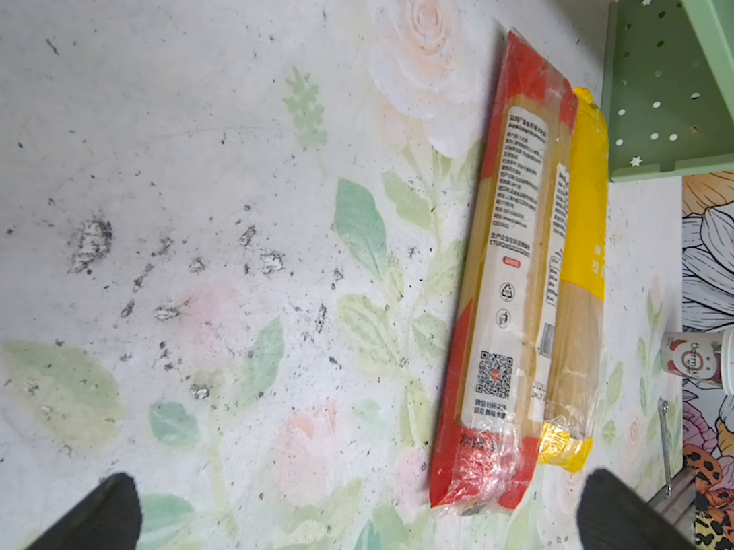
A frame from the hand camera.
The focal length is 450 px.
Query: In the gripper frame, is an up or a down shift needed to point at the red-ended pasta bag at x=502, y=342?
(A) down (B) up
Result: A
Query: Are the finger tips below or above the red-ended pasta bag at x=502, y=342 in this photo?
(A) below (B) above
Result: A
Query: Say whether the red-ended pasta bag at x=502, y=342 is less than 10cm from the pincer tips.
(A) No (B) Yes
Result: A
